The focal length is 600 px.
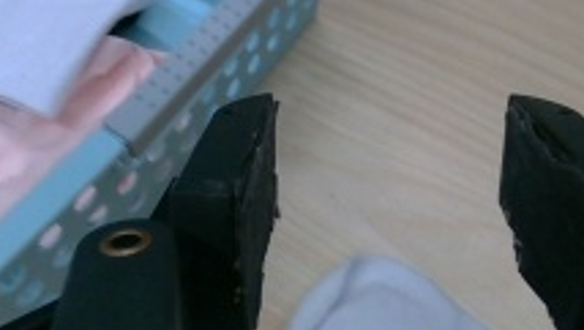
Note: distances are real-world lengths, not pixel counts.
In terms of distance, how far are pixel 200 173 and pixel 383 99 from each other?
8.12 inches

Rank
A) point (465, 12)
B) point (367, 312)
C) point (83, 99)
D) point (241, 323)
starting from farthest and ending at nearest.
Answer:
point (465, 12), point (83, 99), point (367, 312), point (241, 323)

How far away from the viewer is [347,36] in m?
0.290

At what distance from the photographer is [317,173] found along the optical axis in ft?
0.838

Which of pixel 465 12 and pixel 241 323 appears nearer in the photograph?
pixel 241 323

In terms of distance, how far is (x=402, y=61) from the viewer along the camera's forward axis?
28.3 cm

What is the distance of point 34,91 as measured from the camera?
23.1 cm

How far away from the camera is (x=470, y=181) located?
9.95 inches

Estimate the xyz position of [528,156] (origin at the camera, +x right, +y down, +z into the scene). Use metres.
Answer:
(0.035, -0.001, 0.086)

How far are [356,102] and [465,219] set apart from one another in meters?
0.072

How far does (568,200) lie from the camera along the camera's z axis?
75 mm

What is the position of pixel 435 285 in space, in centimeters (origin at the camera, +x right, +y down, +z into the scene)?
(5.6, 4.6, 23.2)

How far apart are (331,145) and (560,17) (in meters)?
0.146

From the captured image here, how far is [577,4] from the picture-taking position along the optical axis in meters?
0.300

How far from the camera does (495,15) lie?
0.297 m

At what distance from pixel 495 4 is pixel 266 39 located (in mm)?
132

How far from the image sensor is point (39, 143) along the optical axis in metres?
0.241

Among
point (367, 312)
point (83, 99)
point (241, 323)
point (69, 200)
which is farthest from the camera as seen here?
point (83, 99)

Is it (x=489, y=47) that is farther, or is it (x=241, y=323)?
(x=489, y=47)

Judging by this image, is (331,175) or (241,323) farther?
(331,175)

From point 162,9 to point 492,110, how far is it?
0.168 m

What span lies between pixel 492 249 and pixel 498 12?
0.131 m

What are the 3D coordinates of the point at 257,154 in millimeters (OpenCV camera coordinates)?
(-5, -2, 84)
